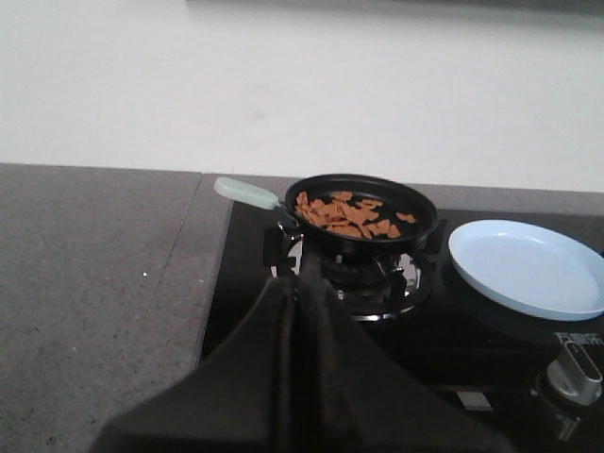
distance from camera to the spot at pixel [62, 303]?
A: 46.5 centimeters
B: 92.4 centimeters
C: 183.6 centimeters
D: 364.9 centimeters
A
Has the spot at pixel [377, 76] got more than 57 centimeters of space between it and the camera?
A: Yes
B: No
A
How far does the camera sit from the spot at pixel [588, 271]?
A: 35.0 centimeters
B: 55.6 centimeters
B
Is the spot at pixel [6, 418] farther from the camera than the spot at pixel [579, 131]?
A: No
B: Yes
A
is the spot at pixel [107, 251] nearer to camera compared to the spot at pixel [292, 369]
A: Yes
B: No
B
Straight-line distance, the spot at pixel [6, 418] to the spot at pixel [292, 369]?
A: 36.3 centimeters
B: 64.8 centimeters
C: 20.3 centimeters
A
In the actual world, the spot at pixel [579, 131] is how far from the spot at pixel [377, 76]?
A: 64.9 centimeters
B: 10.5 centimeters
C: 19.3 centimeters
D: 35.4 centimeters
D
